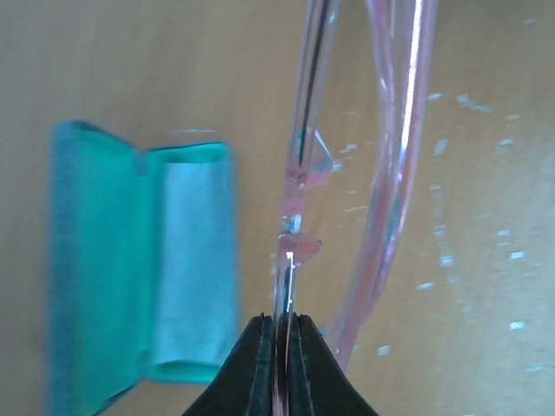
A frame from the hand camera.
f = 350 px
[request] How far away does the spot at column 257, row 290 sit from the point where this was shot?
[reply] 23.8 cm
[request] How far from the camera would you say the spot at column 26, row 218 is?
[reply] 28.0 cm
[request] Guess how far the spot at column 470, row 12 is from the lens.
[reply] 23.0 cm
